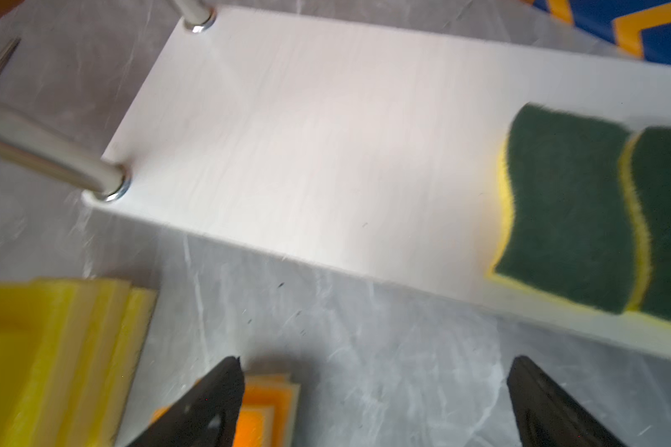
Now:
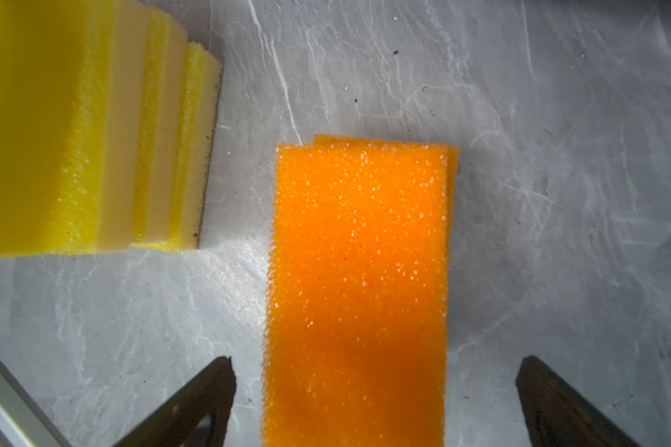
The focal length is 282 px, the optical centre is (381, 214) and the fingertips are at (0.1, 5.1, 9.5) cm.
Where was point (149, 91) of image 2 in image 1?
[88, 344]
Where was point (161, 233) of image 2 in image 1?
out of view
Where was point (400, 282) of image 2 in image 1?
out of view
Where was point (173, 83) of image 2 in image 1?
[110, 328]
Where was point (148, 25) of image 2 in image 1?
[97, 296]
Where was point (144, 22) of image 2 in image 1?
[94, 295]
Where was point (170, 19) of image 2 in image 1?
[117, 282]
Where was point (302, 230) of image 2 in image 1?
out of view
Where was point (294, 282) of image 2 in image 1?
out of view
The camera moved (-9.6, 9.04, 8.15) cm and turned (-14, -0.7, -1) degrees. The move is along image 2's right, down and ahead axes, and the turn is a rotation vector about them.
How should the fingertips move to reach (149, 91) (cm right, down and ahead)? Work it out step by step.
In image 1: (88, 344)
Lens distortion: small, but non-square pixels can throw off triangulation
Estimated depth ≈ 14.4 cm
Right of the camera ≈ -11.9 cm
Down from the camera ≈ -5.9 cm
Offset = (right, down, depth) − fingertips = (-11.9, -5.9, 14.4) − (0.1, 5.1, 9.5) = (-12.0, -11.0, 4.9) cm
Between the fingers? no
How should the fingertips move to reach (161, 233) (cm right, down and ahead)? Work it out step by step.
In image 1: out of view, so can't triangulate
Estimated depth ≈ 15.3 cm
Right of the camera = (x − centre x) × depth ÷ focal length = (161 − 381) × 15.3 ÷ 282 = -11.9 cm
Down from the camera = (y − centre y) × depth ÷ focal length = (233 − 214) × 15.3 ÷ 282 = 1.0 cm
Offset = (right, down, depth) − fingertips = (-11.9, 1.0, 15.3) − (0.1, 5.1, 9.5) = (-12.0, -4.1, 5.8) cm
Between the fingers? no
